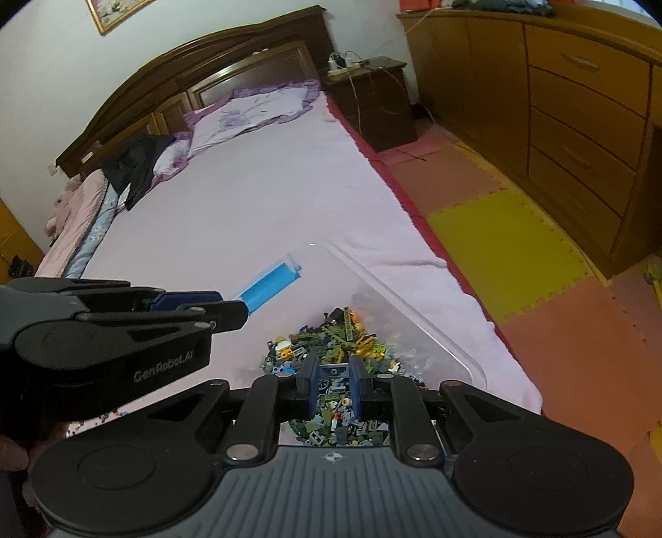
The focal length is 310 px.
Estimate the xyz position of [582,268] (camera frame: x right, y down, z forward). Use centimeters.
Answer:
(86.6, -7.1, 81.7)

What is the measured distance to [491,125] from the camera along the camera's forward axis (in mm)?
1105

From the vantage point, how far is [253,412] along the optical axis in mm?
69

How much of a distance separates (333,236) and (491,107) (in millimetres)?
1064

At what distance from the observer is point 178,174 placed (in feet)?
4.10

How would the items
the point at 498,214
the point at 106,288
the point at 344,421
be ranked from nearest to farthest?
the point at 106,288, the point at 344,421, the point at 498,214

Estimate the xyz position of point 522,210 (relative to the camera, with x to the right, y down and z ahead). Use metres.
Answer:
(0.765, -0.319, 1.061)

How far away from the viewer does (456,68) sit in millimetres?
1105

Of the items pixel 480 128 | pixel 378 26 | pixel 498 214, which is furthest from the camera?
pixel 378 26

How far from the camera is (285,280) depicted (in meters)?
0.39

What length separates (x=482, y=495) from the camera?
39 mm

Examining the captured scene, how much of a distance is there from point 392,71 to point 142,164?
1.38 m

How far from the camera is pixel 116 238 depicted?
1079mm

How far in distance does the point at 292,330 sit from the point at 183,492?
40.3 centimetres

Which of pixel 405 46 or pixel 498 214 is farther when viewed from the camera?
pixel 405 46

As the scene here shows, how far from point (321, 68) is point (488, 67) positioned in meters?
0.98

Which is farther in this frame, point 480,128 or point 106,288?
point 480,128

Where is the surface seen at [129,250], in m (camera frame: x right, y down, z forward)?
(-0.719, -0.133, 0.911)

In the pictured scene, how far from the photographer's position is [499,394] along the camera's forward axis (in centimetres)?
31.0

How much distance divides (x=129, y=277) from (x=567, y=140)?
142.7 centimetres

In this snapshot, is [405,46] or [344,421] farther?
[405,46]

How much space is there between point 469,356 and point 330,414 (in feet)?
0.60

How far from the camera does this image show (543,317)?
78.3cm
